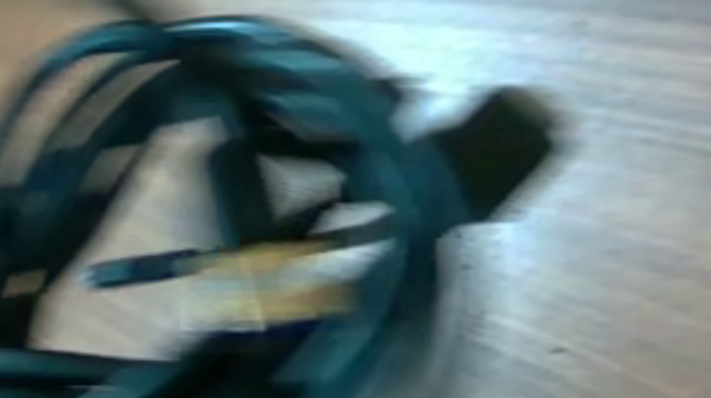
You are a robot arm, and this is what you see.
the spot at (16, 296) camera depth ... 6.2in.
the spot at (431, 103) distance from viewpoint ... 16.1in.
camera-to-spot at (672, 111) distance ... 13.4in.
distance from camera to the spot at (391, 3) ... 17.3in.
